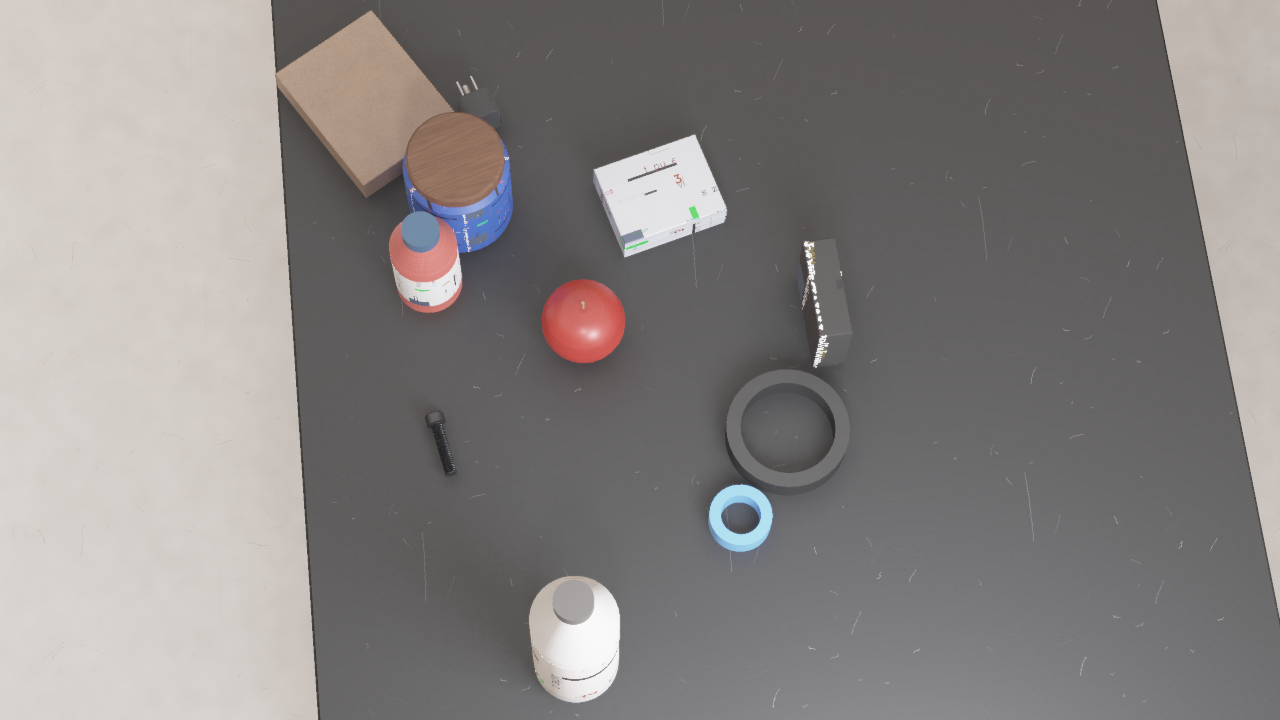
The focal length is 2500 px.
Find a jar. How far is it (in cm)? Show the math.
Position in the image: (460, 177)
Edges: (405, 186), (510, 177)
Span in pixels = √((510 - 405)² + (186 - 177)²) = 105 px
Physical span ≈ 8.4 cm
Depth = focal length · physical span / span in pixels = 2500 · 8.4 / 105 = 200.0 cm
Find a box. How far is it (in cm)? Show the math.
Position in the image: (824, 302)
Edges: (813, 240), (835, 364)
Span in pixels = √((835 - 813)² + (364 - 240)²) = 126 px
Physical span ≈ 10.4 cm
Depth = focal length · physical span / span in pixels = 2500 · 10.4 / 126 = 206.3 cm
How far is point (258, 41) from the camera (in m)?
2.996
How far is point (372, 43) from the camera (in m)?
2.103
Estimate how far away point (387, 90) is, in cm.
208.9
